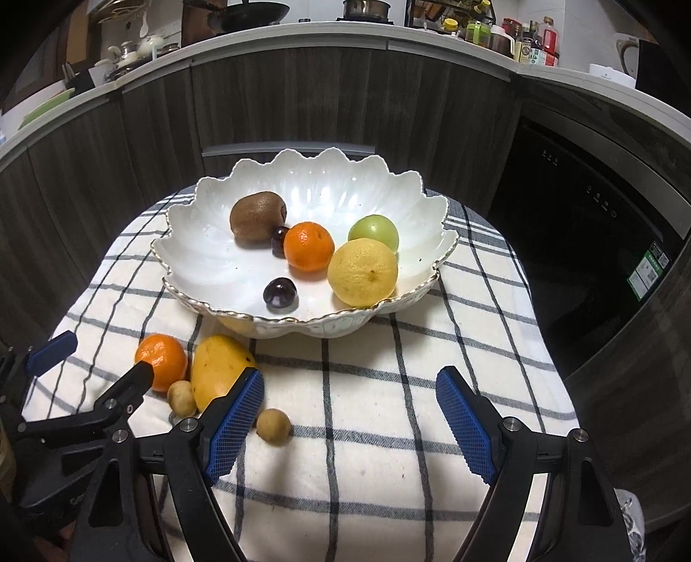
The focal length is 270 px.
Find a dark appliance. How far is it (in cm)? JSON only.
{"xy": [550, 209], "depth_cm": 44.5}
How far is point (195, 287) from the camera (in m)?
0.201
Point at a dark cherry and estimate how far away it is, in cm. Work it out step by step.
Position in the image: (279, 293)
Edges: (280, 277), (280, 308)
Span in the image = 308 - 277 = 31 px
Actual span: about 2.5 cm
Distance = focal length * actual span / span in the image = 270 * 2.5 / 31 = 21.8 cm
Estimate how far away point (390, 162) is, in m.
0.725
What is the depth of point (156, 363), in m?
0.151
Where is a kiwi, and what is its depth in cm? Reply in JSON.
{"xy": [258, 213], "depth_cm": 24.5}
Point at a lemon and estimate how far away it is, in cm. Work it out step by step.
Position in the image: (363, 268)
Edges: (331, 288), (395, 255)
Span in the image = sqrt((395 - 331)^2 + (288 - 255)^2) = 72 px
Actual span: about 5.3 cm
Distance = focal length * actual span / span in the image = 270 * 5.3 / 72 = 19.9 cm
